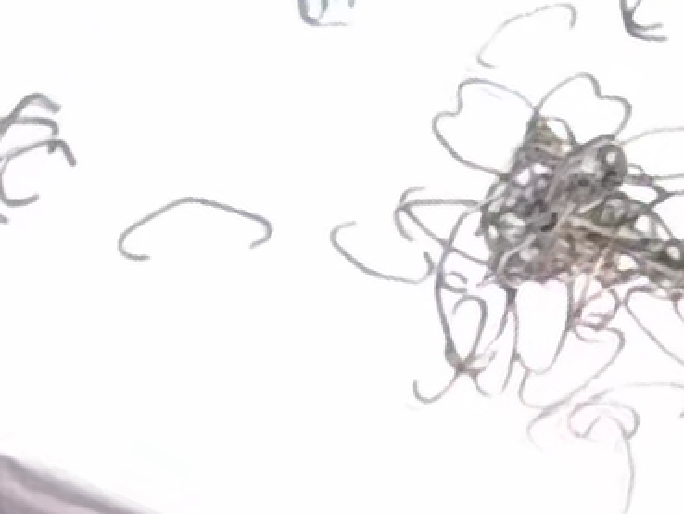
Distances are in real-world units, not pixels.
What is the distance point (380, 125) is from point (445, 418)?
94mm

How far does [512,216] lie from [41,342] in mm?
143

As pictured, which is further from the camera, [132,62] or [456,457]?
[132,62]

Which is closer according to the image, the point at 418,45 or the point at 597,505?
the point at 597,505

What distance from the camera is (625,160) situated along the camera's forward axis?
375 mm

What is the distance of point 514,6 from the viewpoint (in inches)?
15.61

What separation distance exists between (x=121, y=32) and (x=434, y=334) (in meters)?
0.14

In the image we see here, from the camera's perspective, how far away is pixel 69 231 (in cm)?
36.1

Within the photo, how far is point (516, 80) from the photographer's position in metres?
0.39

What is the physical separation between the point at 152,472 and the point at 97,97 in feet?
0.39

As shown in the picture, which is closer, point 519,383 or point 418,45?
point 519,383

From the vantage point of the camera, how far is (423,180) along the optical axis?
1.222 feet

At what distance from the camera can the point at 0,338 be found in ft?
1.15

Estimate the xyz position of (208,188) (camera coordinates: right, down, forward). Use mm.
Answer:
(-40, -21, 368)

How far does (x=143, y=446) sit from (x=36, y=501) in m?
0.04

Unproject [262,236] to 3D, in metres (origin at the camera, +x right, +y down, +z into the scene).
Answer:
(-0.024, -0.006, 0.361)

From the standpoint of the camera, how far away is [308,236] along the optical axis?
36.3cm

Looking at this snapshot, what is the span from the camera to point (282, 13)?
1.285ft

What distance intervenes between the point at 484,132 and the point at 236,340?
0.10 m

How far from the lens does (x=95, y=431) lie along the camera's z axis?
1.126ft

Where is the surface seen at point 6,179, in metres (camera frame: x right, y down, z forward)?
(-0.101, -0.023, 0.365)
